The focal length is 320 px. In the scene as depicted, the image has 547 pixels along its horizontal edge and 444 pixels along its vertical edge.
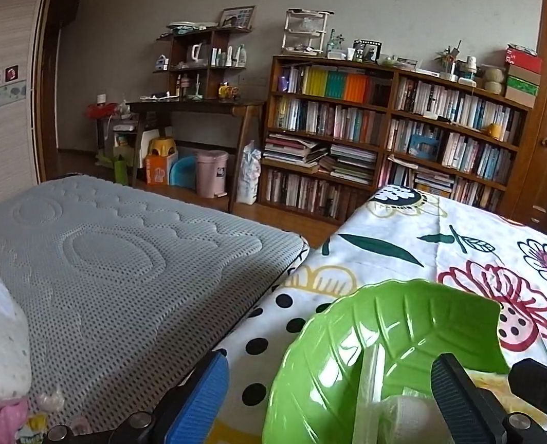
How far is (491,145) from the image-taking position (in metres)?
1.490

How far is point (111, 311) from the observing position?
27.30 inches

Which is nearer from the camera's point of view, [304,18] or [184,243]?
[184,243]

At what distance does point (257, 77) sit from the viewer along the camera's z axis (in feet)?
7.304

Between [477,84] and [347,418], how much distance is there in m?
1.968

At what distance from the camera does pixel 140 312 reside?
701 millimetres

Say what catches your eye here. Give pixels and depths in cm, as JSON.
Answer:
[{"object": "white stick", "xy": [363, 436], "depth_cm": 14.8}, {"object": "flowered tablecloth", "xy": [481, 241], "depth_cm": 41.4}, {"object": "white gauze roll", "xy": [405, 423], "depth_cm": 13.6}, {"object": "green leaf-shaped bowl", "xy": [306, 436], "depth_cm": 15.4}, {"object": "grey mattress", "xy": [121, 272], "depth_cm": 83.8}]

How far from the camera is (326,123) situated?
6.476ft

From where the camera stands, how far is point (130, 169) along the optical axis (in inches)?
105.24

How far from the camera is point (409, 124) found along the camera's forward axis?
5.630 ft

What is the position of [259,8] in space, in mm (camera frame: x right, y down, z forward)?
(-181, -1641, 2027)

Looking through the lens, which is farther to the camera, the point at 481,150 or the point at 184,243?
the point at 481,150

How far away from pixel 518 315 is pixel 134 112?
9.871 feet

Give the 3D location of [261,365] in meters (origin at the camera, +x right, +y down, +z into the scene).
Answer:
(-0.011, 0.106, 0.219)

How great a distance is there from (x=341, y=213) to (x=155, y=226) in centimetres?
131.5

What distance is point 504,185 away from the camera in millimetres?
1487

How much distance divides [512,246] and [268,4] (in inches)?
92.88
